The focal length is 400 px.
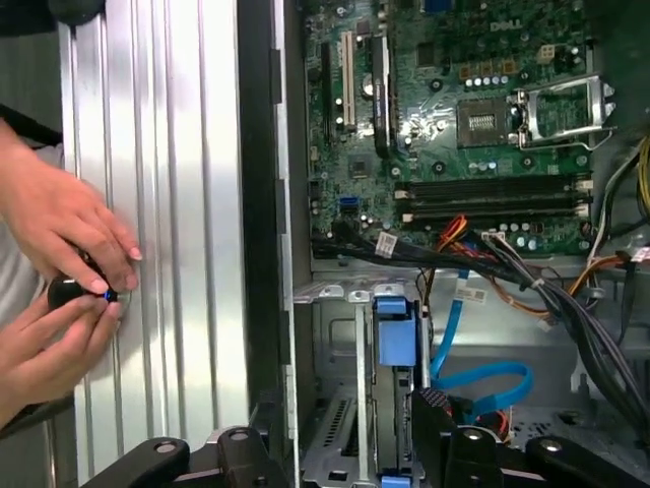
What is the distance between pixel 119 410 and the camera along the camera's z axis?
0.456 metres

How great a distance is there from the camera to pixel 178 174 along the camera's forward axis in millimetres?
434

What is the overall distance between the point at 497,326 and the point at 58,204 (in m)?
0.447

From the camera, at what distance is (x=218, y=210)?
16.73 inches

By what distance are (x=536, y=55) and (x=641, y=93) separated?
3.76 inches

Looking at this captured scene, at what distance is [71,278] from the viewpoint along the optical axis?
1.290ft

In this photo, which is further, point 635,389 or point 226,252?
point 226,252

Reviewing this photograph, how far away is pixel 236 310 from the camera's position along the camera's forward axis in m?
0.423

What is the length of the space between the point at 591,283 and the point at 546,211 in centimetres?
6.7

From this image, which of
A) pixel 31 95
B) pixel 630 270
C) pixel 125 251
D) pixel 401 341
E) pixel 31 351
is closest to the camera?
pixel 401 341

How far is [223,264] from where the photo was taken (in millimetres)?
425

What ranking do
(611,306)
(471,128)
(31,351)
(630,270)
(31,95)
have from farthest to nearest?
(31,95)
(31,351)
(471,128)
(611,306)
(630,270)

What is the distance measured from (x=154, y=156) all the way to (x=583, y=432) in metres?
0.487

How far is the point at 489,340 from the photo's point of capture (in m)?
0.373

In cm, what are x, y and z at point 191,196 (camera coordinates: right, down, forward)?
(-14.0, -5.5, 43.2)

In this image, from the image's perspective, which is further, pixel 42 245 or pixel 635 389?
pixel 42 245

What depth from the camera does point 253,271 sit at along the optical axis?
0.764ft

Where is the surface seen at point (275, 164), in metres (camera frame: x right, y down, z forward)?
(-0.027, -0.049, 0.235)

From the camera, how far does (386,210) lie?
37.3 centimetres

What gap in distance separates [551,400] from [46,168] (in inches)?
22.09

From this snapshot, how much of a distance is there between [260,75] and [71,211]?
288mm

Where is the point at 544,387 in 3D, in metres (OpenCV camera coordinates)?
(0.203, 0.127, 0.364)

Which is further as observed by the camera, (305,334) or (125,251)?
(125,251)
